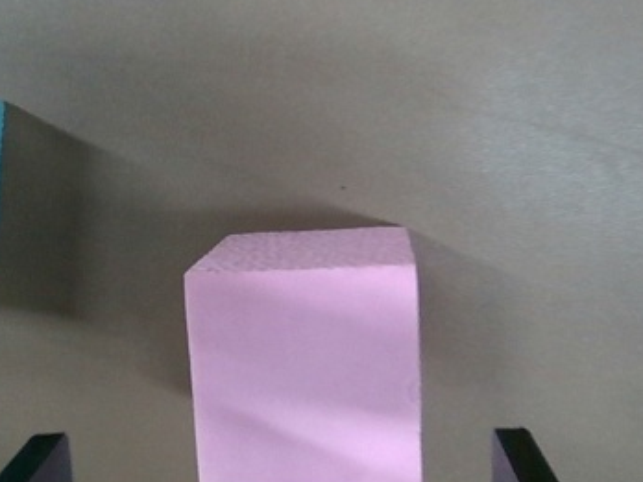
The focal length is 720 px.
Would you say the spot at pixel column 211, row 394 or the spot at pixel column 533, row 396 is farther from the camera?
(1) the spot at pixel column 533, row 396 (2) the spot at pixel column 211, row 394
1
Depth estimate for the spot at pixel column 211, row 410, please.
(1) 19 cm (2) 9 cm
1
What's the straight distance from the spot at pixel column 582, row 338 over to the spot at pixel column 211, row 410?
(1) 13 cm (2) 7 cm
1
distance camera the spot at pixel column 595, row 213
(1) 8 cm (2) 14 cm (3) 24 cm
3
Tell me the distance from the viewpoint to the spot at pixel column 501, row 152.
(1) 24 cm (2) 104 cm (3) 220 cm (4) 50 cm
1
